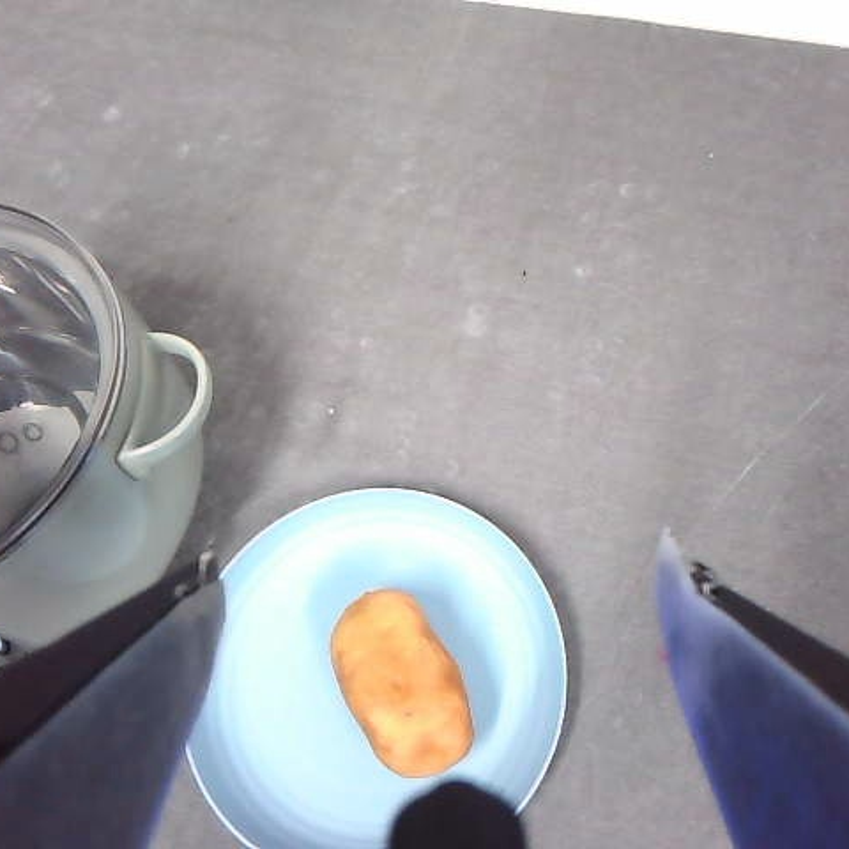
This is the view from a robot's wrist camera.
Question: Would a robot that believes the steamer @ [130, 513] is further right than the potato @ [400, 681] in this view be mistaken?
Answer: yes

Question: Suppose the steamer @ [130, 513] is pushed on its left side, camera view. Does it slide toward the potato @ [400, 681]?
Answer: yes

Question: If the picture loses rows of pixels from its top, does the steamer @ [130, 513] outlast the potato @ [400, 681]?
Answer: no

